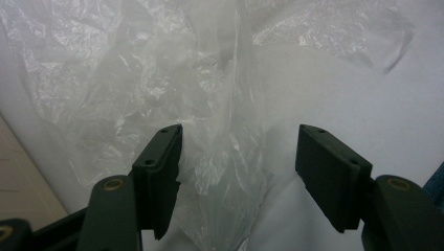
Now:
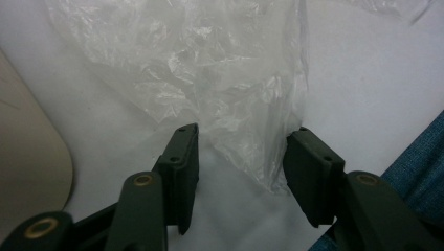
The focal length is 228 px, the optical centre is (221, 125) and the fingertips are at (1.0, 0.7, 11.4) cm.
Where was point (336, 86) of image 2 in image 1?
[336, 130]
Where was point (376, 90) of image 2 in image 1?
[378, 131]
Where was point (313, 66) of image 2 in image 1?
[310, 110]
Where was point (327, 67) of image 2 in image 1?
[324, 110]
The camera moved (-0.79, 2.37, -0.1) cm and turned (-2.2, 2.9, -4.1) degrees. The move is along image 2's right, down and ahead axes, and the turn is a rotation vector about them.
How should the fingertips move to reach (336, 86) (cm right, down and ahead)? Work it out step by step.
In image 1: (336, 130)
Lens distortion: small
With the camera's turn undone = (336, 130) rotated by (2.2, -2.9, 4.1) degrees = (321, 129)
Disparity in y = 129 − 86 = 43 px
Pixels from centre = 129 − 125 = 4 px
Depth = (focal length × move down − pixels from centre × move ahead) ÷ disparity = (228 × 2.37 − 4 × (-0.1)) ÷ 43 = (540.36 − (-0.4)) ÷ 43 = 540.76 ÷ 43 = 12.6 cm
Right of the camera = (x − centre x) × depth ÷ focal length = (336 − 221) × 12.6 ÷ 228 = 6.4 cm
Down from the camera = (y − centre y) × depth ÷ focal length = (86 − 125) × 12.6 ÷ 228 = -2.2 cm
Offset = (right, down, depth) − fingertips = (6.4, -2.2, 12.6) − (1.0, 0.7, 11.4) = (5.4, -2.9, 1.2) cm
Between the fingers? no
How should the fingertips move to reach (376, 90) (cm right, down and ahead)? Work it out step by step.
In image 1: (378, 131)
Lens distortion: small
With the camera's turn undone = (378, 131) rotated by (2.2, -2.9, 4.1) degrees = (361, 133)
Disparity in y = 133 − 90 = 43 px
Pixels from centre = 133 − 125 = 8 px
Depth = (focal length × move down − pixels from centre × move ahead) ÷ disparity = (228 × 2.37 − 8 × (-0.1)) ÷ 43 = (540.36 − (-0.8)) ÷ 43 = 541.16 ÷ 43 = 12.6 cm
Right of the camera = (x − centre x) × depth ÷ focal length = (376 − 221) × 12.6 ÷ 228 = 8.6 cm
Down from the camera = (y − centre y) × depth ÷ focal length = (90 − 125) × 12.6 ÷ 228 = -1.9 cm
Offset = (right, down, depth) − fingertips = (8.6, -1.9, 12.6) − (1.0, 0.7, 11.4) = (7.6, -2.6, 1.2) cm
Between the fingers? no
